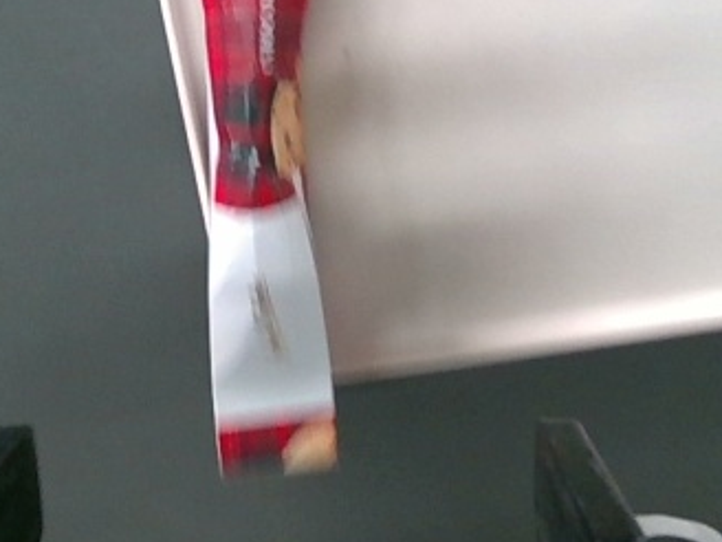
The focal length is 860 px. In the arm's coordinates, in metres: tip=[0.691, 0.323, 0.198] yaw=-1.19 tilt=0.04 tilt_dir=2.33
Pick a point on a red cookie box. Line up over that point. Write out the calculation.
Red cookie box: pixel (258, 64)
Going straight down, the gripper lands at: (330, 192)
Error right in the image ~ -0.022 m
Error up in the image ~ 0.057 m
Image right, in the arm's axes = (cos(yaw), sin(yaw)) = (cos(-1.19), sin(-1.19)) = (0.372, -0.928)
Image up, in the arm's axes = (-sin(yaw), cos(yaw)) = (0.928, 0.372)
Move = error right * image right + error up * image up = -0.022 * (0.372, -0.928) + 0.057 * (0.928, 0.372) = (0.045, 0.042) m
Target = tip + move = (0.691, 0.323) + (0.045, 0.042) = (0.736, 0.365) m
Distance to move = sqrt(0.045**2 + 0.042**2) = 0.062 m
Lined up before moving (within 0.02 m)? 0.062 >= 0.02, so no
